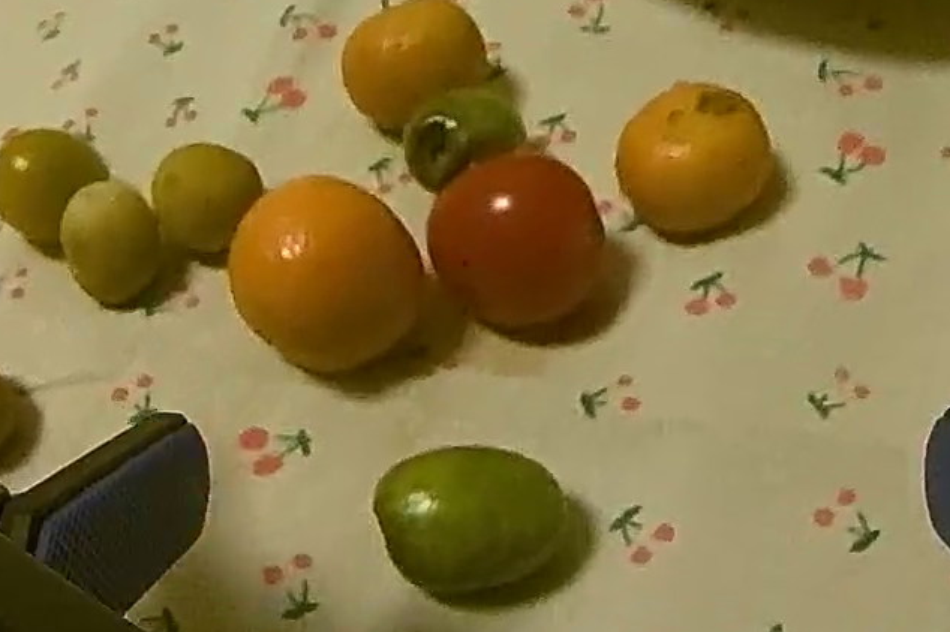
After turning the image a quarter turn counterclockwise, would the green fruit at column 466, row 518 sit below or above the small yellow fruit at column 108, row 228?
Above
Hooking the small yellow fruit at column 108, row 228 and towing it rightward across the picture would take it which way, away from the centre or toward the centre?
Toward the centre
